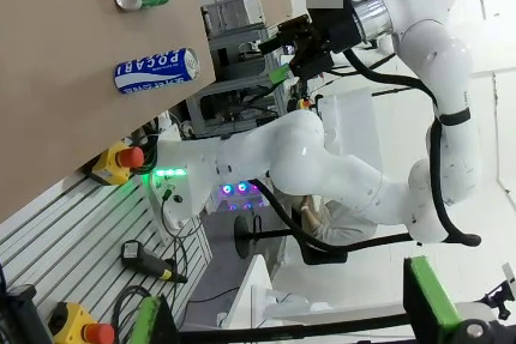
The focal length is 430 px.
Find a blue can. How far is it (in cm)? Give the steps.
Location: (177, 66)
Edges: (152, 56), (159, 86)
Apparent size = √((159 − 152)² + (86 − 56)²) = 31 px
Actual size ≈ 4.9 cm
Depth = focal length × actual size ÷ apparent size = 430 × 4.9 ÷ 31 = 68.0 cm
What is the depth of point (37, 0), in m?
0.505
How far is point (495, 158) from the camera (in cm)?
422.6
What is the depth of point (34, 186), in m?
0.474
